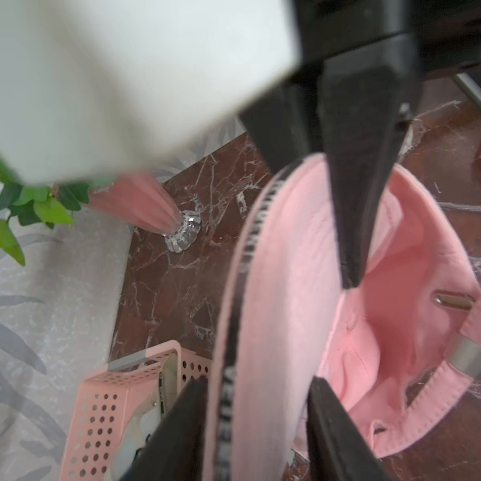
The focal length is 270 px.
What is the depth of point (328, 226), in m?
0.09
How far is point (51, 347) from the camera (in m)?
0.49
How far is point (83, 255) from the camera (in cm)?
60.6
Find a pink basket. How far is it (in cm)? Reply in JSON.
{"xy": [116, 386], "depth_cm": 45.0}
